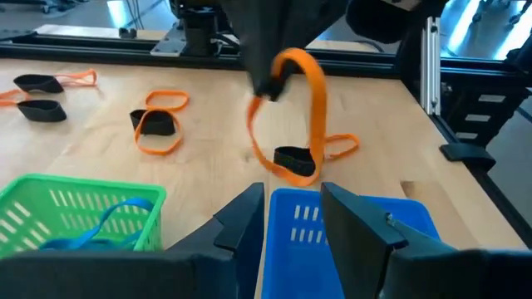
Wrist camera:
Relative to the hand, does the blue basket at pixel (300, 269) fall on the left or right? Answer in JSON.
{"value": "right"}

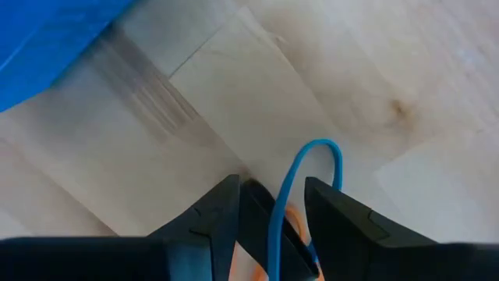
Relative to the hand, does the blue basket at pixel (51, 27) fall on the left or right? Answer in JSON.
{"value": "left"}

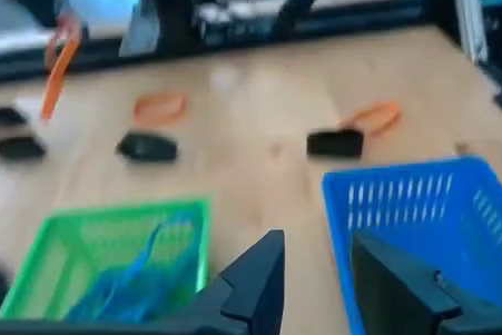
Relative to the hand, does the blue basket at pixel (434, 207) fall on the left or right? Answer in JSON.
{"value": "right"}

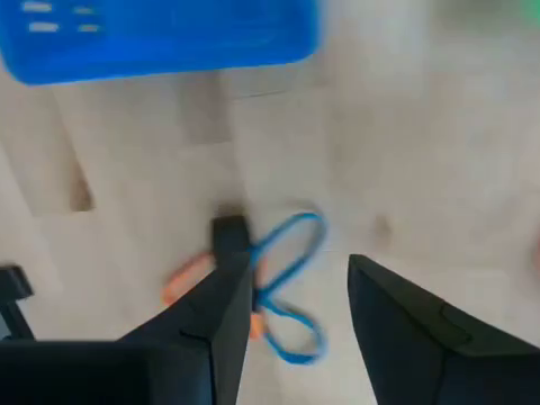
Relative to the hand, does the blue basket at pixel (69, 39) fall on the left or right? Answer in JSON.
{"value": "left"}

